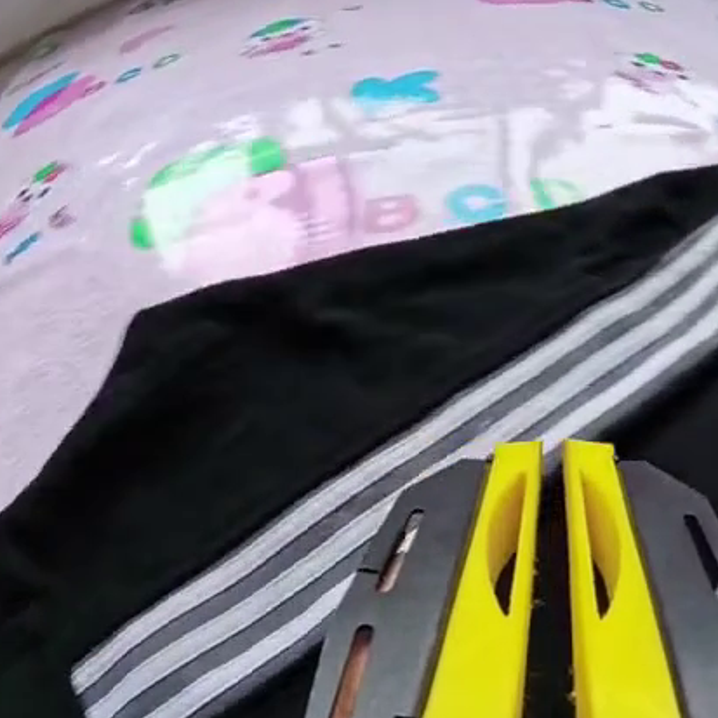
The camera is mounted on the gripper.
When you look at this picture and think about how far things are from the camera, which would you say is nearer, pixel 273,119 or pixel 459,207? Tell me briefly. Should be pixel 459,207.
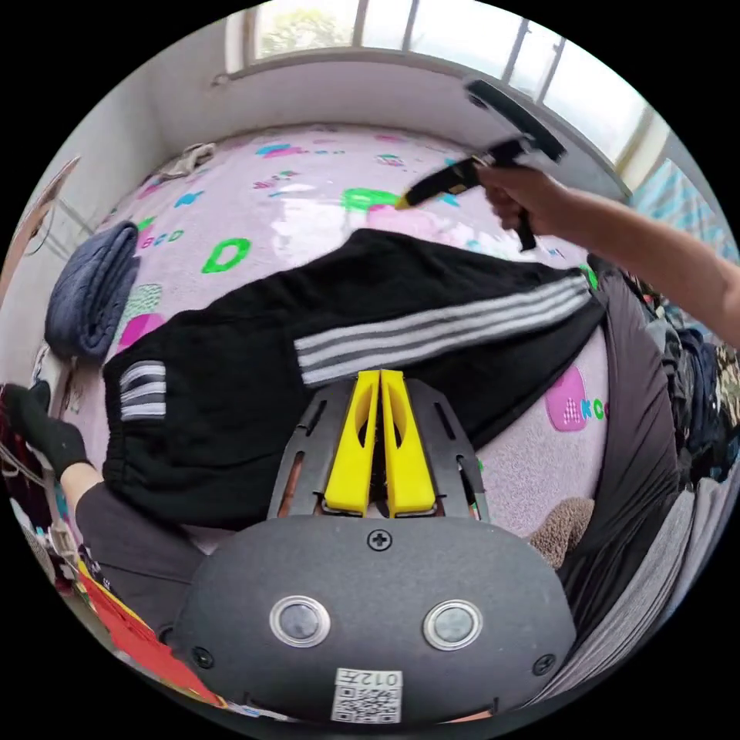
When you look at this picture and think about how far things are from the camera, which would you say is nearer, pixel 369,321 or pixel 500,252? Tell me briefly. Should be pixel 369,321.
